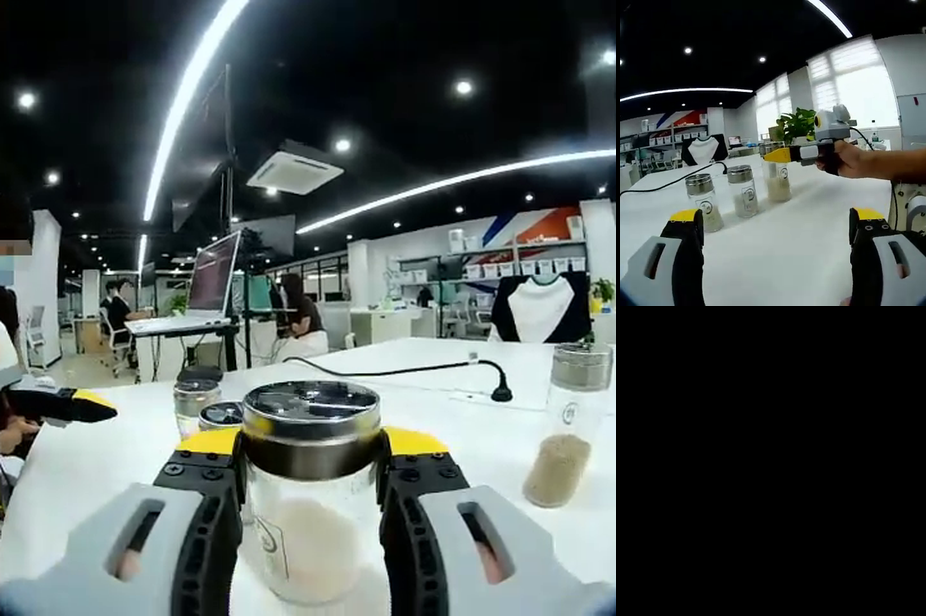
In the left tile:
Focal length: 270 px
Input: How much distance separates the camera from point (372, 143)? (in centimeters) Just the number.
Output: 282.8
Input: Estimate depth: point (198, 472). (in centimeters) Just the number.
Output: 6.4
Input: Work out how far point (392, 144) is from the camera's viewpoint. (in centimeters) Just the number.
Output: 280.9
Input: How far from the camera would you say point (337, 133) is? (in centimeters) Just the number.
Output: 264.3
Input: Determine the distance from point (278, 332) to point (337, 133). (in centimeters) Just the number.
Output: 233.6
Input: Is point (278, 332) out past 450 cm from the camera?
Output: No.
